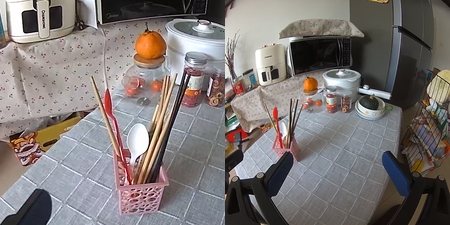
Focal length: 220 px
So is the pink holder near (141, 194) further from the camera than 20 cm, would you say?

yes

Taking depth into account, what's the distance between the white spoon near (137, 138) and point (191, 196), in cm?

16.4 cm

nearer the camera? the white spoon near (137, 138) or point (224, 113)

the white spoon near (137, 138)

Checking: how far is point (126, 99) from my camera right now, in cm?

63.2 cm

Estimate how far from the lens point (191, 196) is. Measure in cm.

37.8 cm

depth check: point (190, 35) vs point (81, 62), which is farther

point (81, 62)

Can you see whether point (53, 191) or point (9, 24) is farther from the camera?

point (9, 24)

